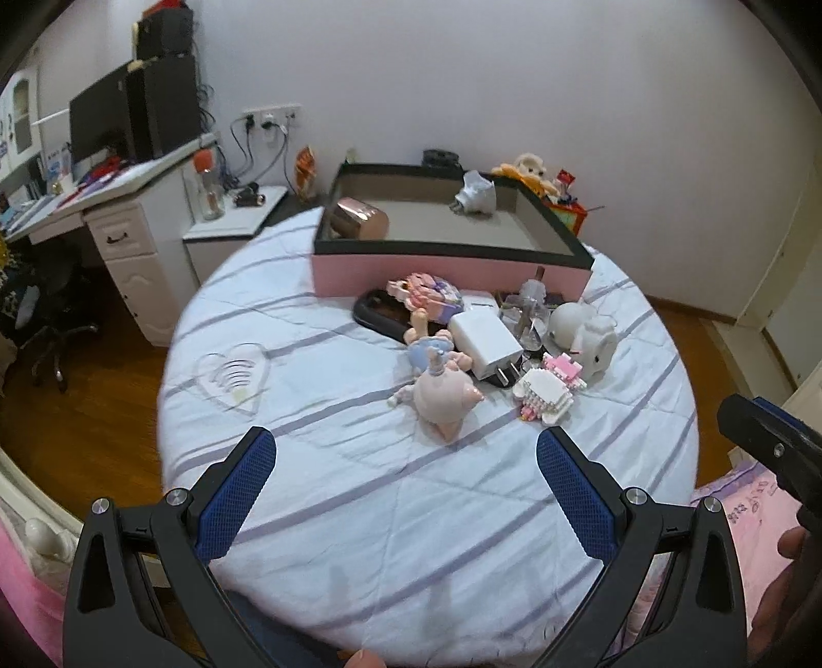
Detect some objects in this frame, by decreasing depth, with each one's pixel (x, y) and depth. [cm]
clear bottle with orange cap: [210, 190]; 86.6 cm
pink and black box: [503, 249]; 27.1 cm
colorful pink toy: [441, 300]; 24.8 cm
white power adapter: [479, 333]; 23.4 cm
white animal figurine: [590, 338]; 22.9 cm
colorful pink toy: [569, 371]; 21.5 cm
white animal figurine: [444, 394]; 19.0 cm

